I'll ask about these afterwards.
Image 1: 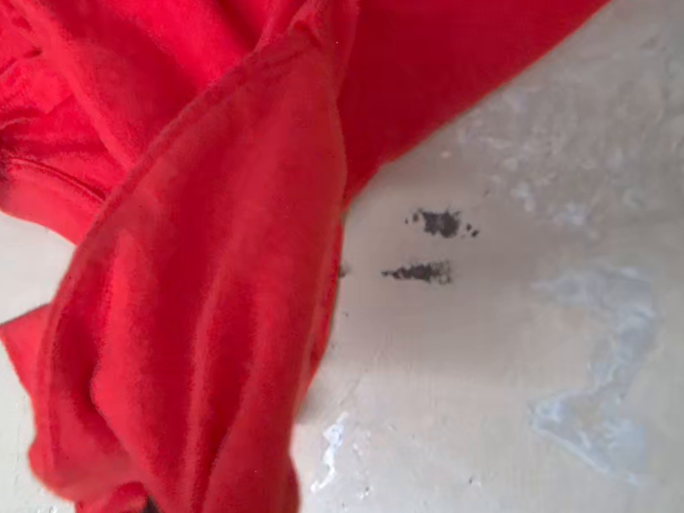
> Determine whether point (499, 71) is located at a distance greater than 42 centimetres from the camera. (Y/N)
N
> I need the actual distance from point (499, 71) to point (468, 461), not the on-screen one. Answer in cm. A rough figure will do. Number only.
12
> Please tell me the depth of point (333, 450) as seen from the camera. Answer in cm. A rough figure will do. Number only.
22
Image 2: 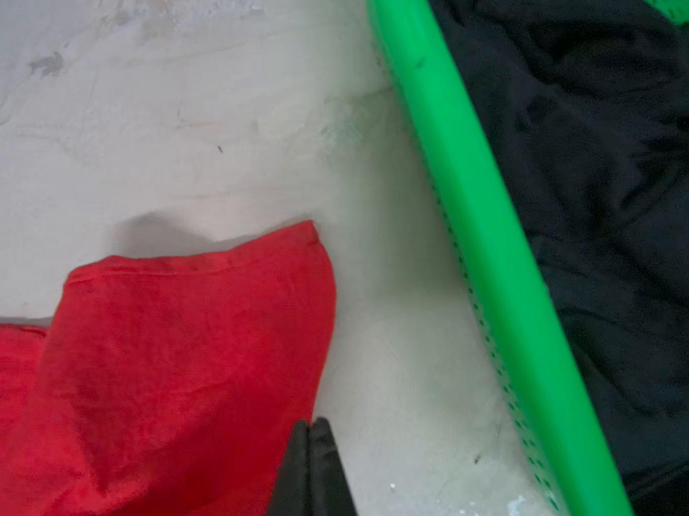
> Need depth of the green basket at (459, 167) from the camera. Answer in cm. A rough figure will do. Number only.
10
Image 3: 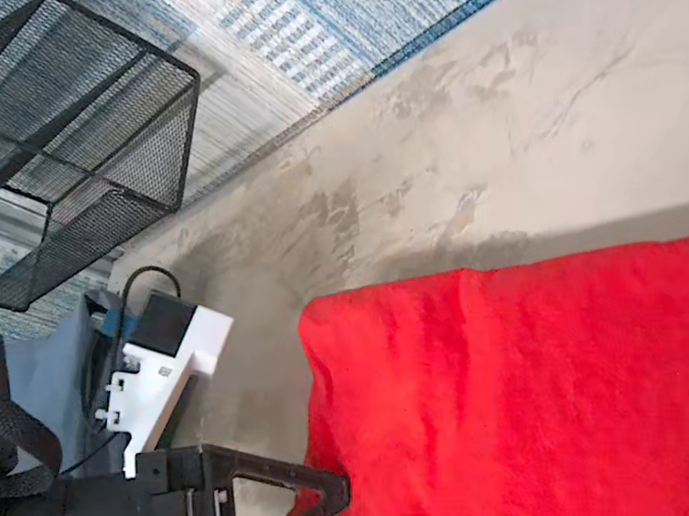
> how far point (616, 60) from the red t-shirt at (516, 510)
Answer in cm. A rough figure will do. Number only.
23
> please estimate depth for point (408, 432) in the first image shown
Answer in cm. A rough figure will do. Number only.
22
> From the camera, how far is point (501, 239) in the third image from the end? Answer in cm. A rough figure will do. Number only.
21
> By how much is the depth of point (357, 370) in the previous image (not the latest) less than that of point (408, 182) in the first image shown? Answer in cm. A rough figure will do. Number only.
4
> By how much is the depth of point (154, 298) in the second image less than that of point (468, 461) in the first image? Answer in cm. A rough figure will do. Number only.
5
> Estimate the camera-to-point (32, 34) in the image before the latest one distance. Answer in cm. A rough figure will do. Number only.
20
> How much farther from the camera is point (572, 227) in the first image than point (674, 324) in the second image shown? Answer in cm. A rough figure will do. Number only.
7
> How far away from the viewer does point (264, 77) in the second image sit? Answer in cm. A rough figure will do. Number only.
21
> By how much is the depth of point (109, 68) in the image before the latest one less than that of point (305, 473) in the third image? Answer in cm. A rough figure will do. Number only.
17
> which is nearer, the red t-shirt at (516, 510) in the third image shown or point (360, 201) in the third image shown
red t-shirt at (516, 510) in the third image shown
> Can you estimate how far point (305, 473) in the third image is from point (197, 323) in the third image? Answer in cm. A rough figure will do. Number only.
10
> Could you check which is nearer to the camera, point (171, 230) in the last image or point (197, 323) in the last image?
point (197, 323) in the last image
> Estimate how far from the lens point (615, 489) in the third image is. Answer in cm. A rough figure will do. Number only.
24
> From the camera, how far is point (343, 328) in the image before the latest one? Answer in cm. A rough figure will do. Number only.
18
